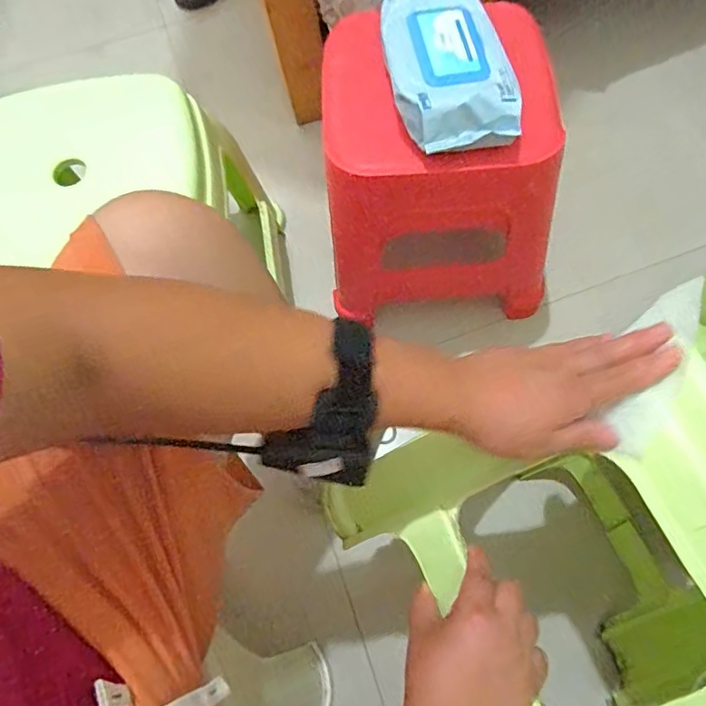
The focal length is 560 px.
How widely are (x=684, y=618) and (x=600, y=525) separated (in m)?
0.127

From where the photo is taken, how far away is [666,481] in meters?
0.336

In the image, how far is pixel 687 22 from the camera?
107.7 cm

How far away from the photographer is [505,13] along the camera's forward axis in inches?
25.42

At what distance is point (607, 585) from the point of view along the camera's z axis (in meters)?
0.642

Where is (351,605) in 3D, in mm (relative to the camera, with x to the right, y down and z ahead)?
(-1, 325, 704)

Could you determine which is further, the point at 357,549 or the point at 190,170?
the point at 357,549

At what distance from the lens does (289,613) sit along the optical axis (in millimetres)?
713

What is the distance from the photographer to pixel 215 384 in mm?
297

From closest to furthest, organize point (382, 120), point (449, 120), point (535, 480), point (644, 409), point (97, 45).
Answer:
point (644, 409) → point (449, 120) → point (382, 120) → point (535, 480) → point (97, 45)

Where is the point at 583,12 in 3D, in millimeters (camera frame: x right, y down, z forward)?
(459, -674, 1095)

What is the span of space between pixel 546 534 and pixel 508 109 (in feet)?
1.649

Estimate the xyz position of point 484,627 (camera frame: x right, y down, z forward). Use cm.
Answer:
(8.3, 17.3, 33.9)

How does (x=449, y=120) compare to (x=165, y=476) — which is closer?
(x=165, y=476)

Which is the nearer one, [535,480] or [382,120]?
[382,120]

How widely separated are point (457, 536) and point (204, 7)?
121.6cm

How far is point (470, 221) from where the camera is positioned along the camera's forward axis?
64.0 cm

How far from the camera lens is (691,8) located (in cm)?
106.5

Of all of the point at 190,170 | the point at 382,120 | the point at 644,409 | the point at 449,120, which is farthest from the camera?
the point at 190,170

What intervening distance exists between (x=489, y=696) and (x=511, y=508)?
414 mm

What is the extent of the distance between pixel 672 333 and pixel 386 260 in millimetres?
395

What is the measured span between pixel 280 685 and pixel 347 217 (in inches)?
19.51

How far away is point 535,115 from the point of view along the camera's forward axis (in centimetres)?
57.9
